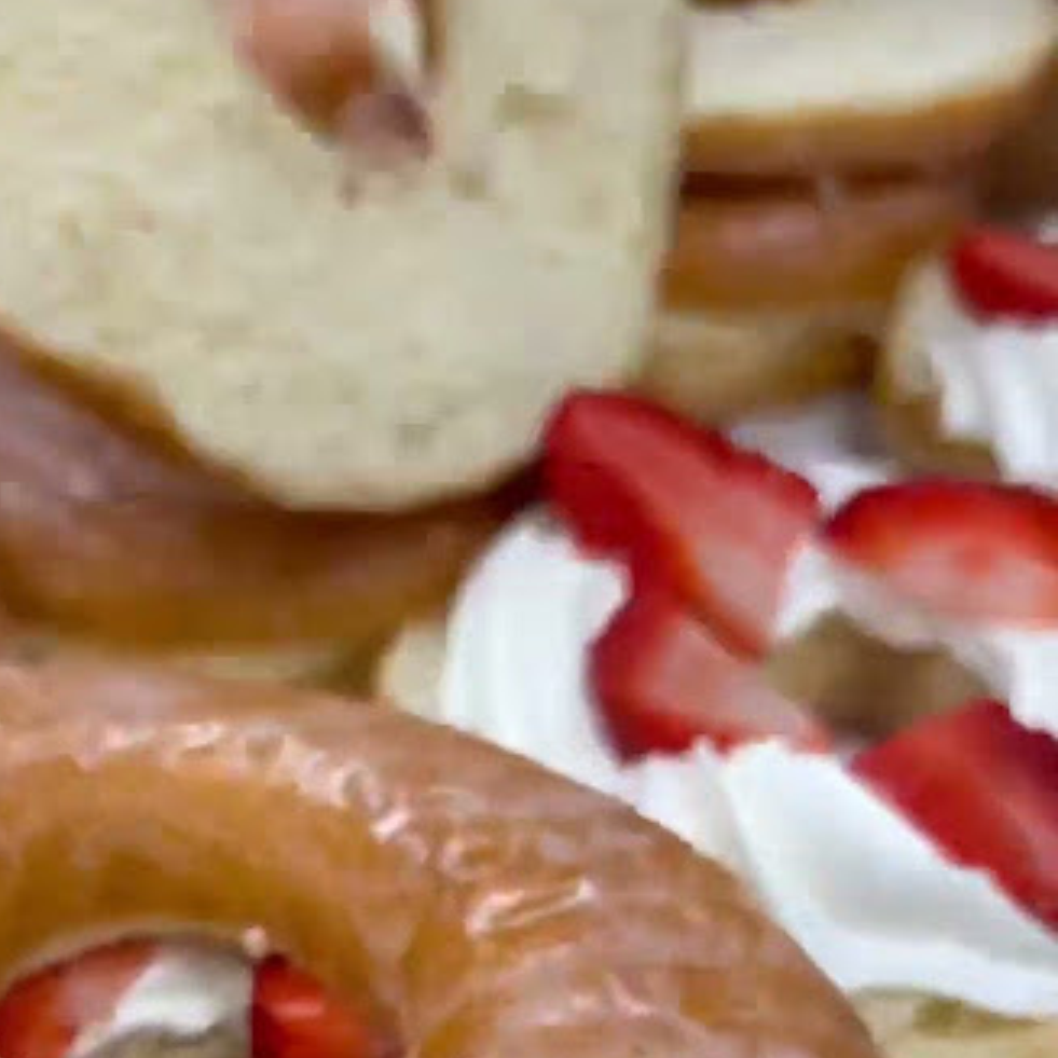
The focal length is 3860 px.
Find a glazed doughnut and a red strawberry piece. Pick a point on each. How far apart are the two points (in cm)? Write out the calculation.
Glazed doughnut: at (124, 506), depth ≈ 45.1 cm
Red strawberry piece: at (681, 506), depth ≈ 44.9 cm
Difference across the image ≈ 6.5 cm
Depth difference = 45.1 - 44.9 = 0.2 cm
Straight-line distance = √(difference across the image² + depth difference²) = √(6.5² + 0.2²) = 6.5 cm
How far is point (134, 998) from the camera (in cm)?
37.1
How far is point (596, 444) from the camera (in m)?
0.453
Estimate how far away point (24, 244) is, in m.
0.432
